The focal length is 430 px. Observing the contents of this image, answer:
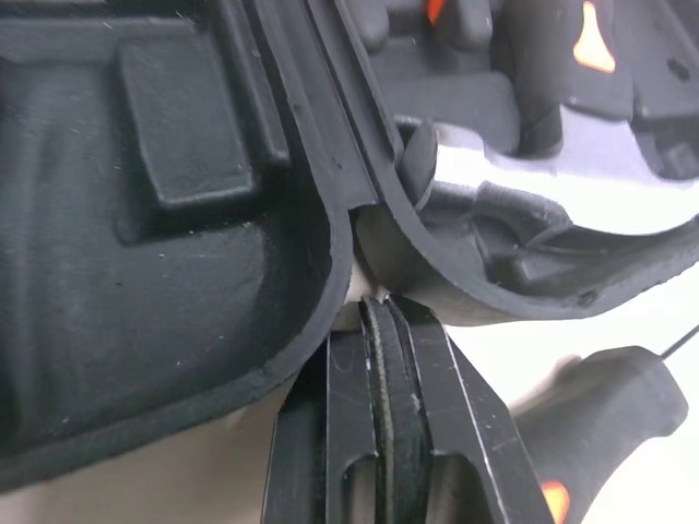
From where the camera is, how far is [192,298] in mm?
91

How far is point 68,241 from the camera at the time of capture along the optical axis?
0.09 metres

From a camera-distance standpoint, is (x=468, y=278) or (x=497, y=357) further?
(x=497, y=357)

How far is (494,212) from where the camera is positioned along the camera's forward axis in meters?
0.11

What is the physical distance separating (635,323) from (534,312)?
0.06 meters

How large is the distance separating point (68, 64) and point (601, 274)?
141mm

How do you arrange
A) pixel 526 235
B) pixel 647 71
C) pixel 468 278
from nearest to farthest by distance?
pixel 468 278, pixel 526 235, pixel 647 71

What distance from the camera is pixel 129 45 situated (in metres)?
0.10

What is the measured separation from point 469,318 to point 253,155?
0.06 m

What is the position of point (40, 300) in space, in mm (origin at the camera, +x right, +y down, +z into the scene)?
(-61, 8, 83)

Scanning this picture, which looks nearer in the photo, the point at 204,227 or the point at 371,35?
the point at 204,227

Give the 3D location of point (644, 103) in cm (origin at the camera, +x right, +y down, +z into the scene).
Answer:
(9.0, -4.9, 12.9)

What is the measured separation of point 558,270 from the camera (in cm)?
10.8

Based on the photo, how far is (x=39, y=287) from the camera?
0.08m

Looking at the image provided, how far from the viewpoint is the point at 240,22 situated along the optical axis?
0.345 ft

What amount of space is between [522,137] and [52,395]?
125mm

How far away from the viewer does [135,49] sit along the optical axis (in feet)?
0.33

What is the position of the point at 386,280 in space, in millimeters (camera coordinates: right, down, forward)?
(9, 4, 103)

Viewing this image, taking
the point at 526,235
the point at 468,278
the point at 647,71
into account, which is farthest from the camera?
the point at 647,71

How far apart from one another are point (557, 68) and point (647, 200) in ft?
0.14

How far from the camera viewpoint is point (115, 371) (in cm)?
8.3

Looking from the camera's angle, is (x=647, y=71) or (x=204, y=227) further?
(x=647, y=71)

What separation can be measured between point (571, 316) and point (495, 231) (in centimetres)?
2.8
